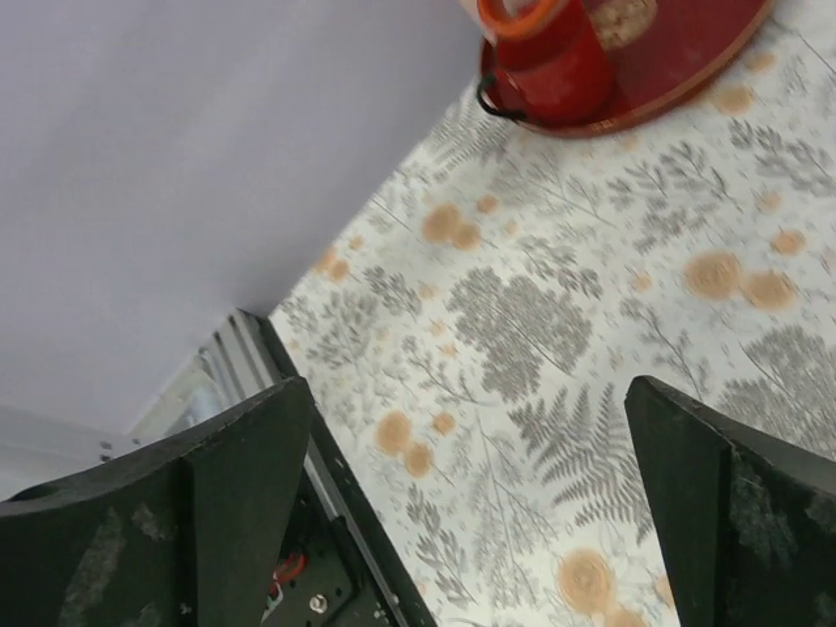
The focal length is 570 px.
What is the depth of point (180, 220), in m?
0.628
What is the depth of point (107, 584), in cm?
6.8
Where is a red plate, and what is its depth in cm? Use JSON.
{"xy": [672, 39], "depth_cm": 51.8}
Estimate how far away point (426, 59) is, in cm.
65.5
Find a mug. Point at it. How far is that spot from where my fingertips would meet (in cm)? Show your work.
Where the fingertips would meet: pixel (468, 389), depth: about 14.9 cm
Mug: pixel (553, 77), depth: about 48.3 cm
Ahead = object depth - fingertip depth = 48.3 - 14.9 = 33.4 cm
Right of the fingertips: about 7.1 cm
Down from the fingertips: about -22.6 cm
Straight-line distance = sqrt(ahead^2 + right^2 + down^2) = sqrt(33.4^2 + 7.1^2 + (-22.6)^2) = 40.9 cm
